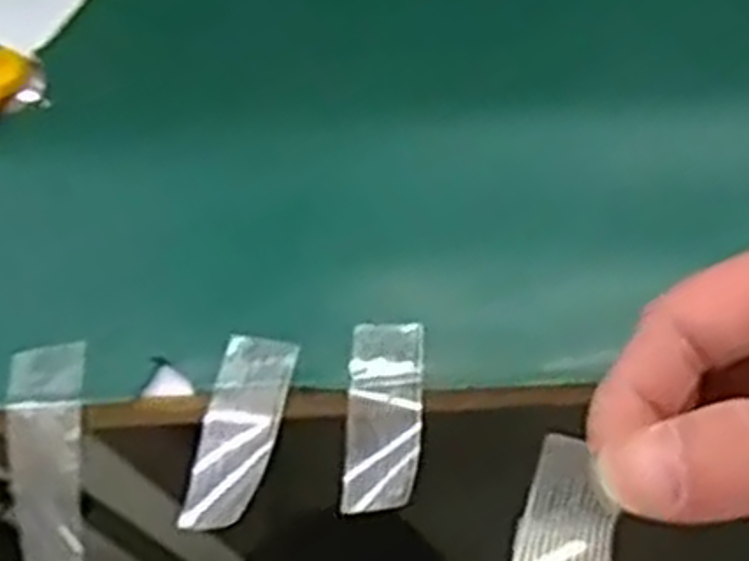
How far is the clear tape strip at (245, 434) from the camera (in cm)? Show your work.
Edge pixels: (262, 338), (211, 531)
Actual span ≈ 5.6 cm
Span in the image = √((262 − 211)² + (531 − 338)²) = 200 px
Focal length ≈ 1200 px
Depth = focal length × actual span / span in the image = 1200 × 5.6 / 200 = 33.6 cm
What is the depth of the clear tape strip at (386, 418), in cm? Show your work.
Edge pixels: (390, 324), (378, 512)
Actual span ≈ 5.3 cm
Span in the image = √((390 − 378)² + (512 − 324)²) = 188 px
Depth = focal length × actual span / span in the image = 1200 × 5.3 / 188 = 33.8 cm
